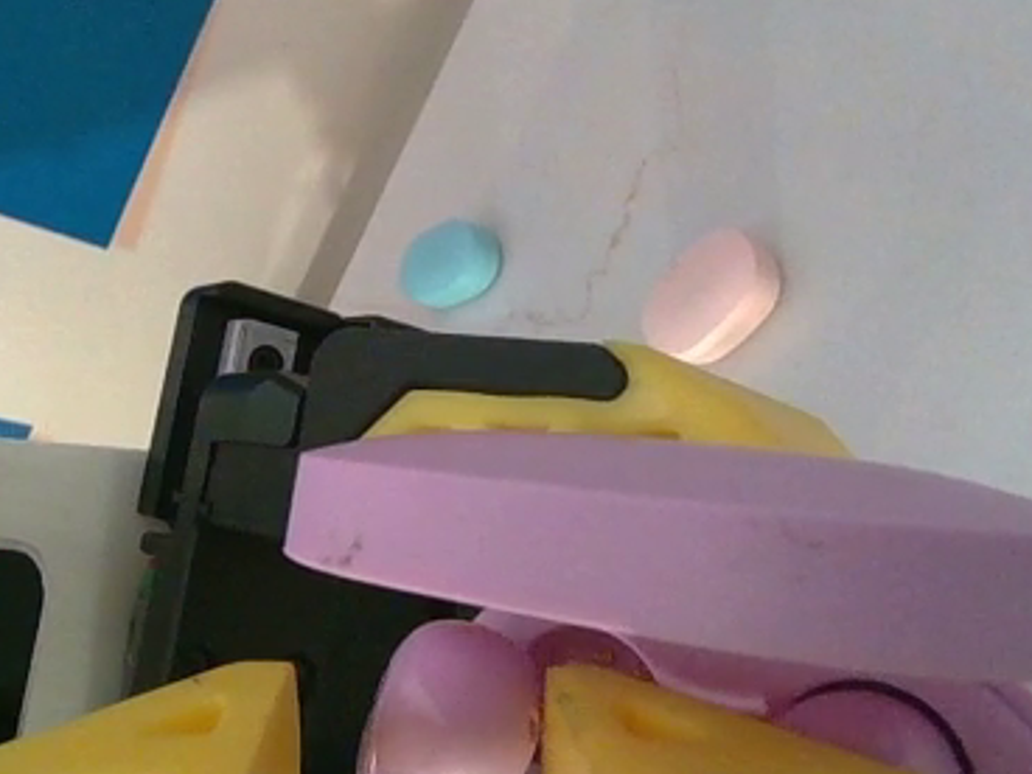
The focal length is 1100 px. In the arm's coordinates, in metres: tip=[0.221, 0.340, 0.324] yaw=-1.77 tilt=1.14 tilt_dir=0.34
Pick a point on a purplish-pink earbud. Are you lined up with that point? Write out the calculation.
Purplish-pink earbud: pixel (447, 738)
Going straight down, the gripper lands at: (422, 717)
Offset right in the image ≈ 0.006 m
Offset up in the image ≈ -0.002 m
Image right, in the arm's axes = (cos(yaw), sin(yaw)) = (cos(-1.77), sin(-1.77)) = (-0.198, -0.980)
Image up, in the arm's axes = (-sin(yaw), cos(yaw)) = (0.980, -0.198)
Move = offset right · image right + offset up · image up = 0.006 · (-0.198, -0.980) + (-0.002) · (0.980, -0.198) = (-0.003, -0.005) m
Target = tip + move = (0.221, 0.340) + (-0.003, -0.005) = (0.218, 0.335) m
Length of the move = √((-0.003)² + (-0.005)²) = 0.006 m
Lined up (within 0.02 m)? 0.006 < 0.02, so yes
